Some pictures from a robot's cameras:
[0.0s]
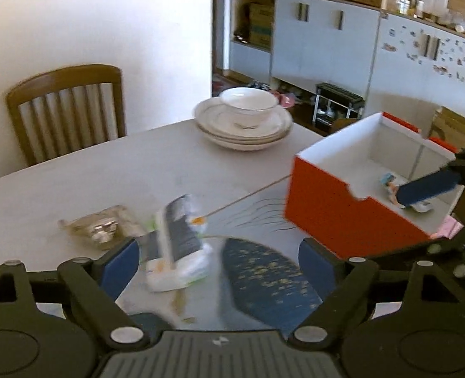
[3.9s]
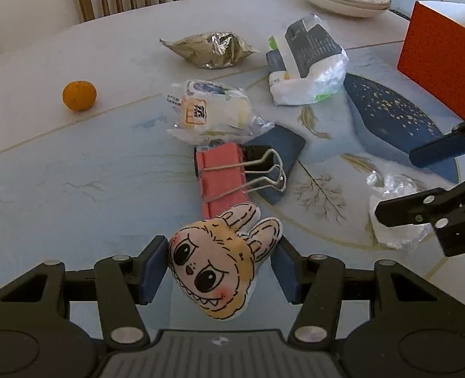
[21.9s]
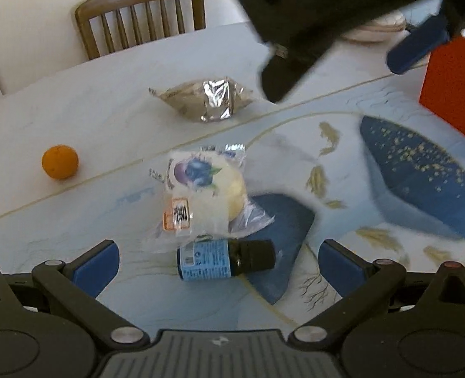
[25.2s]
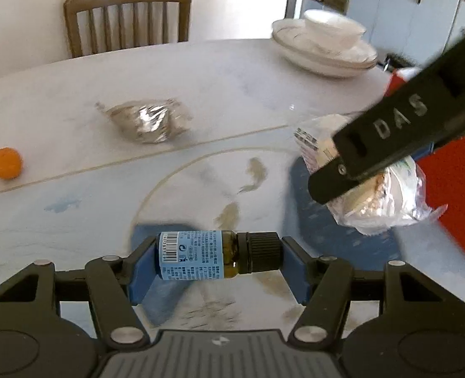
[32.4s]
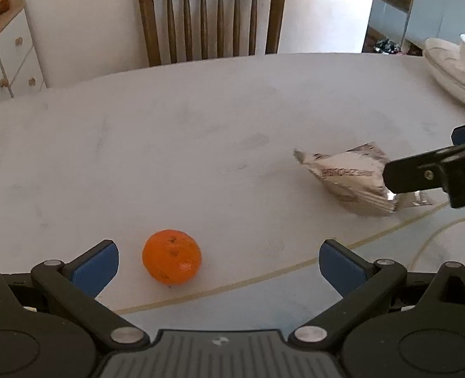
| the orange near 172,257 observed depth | 18.2 cm |
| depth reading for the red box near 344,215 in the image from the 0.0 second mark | 37.4 cm |
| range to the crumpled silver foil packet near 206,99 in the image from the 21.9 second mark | 28.9 cm |
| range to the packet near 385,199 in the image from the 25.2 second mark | 14.3 cm |
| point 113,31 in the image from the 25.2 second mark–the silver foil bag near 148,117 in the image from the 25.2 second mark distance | 90.2 cm |
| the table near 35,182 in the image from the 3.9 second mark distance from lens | 24.0 cm |
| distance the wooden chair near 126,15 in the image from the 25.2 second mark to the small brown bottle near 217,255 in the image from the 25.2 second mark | 110.7 cm |
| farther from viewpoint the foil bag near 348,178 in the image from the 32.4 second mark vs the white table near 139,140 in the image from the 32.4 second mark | The white table |
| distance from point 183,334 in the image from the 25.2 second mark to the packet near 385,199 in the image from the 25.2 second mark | 12.2 cm |
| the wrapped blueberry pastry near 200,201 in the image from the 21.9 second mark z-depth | 19.3 cm |
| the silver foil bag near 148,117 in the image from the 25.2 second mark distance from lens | 30.6 cm |
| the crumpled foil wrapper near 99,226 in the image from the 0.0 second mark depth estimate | 37.1 cm |
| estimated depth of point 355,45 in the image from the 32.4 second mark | 118.4 cm |
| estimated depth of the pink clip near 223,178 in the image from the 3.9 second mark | 21.5 cm |
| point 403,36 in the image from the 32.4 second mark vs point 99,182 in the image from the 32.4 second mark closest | Point 99,182 in the image from the 32.4 second mark |
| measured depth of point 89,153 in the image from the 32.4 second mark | 27.6 cm |
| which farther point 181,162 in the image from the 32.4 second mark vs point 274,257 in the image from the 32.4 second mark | Point 181,162 in the image from the 32.4 second mark |
